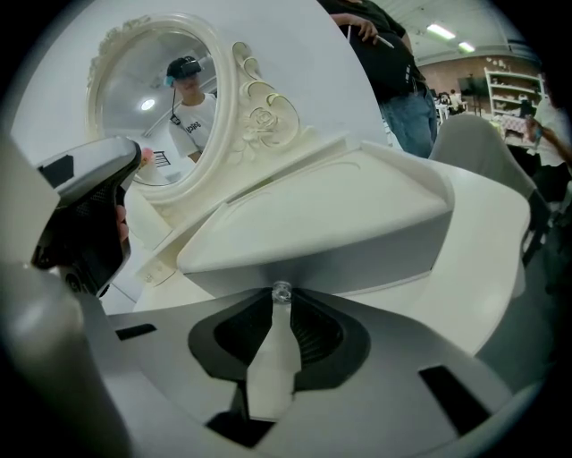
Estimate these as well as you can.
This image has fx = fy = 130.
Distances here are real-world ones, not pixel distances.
Operator: For the log: distance between the point at column 197, row 233 and the point at column 370, row 250? A rough figure will do. Reply in plain English.
Robot: roughly 20 cm
Operator: depth check: the point at column 370, row 250 beyond the point at column 314, row 260?
Robot: Nope.
Operator: Which sits in front relative to the camera, the point at column 197, row 233 or the point at column 200, row 159? Reply in plain English.
Robot: It looks like the point at column 197, row 233 is nearer.
Operator: How far off is the point at column 367, row 277 from whoever took this picture? A rough figure will do. Reply in plain English.
Robot: About 9 cm.
Operator: which of the point at column 185, row 274 and the point at column 357, row 210 does the camera see from farther away
Reply in plain English.
Robot: The point at column 185, row 274 lies farther out.
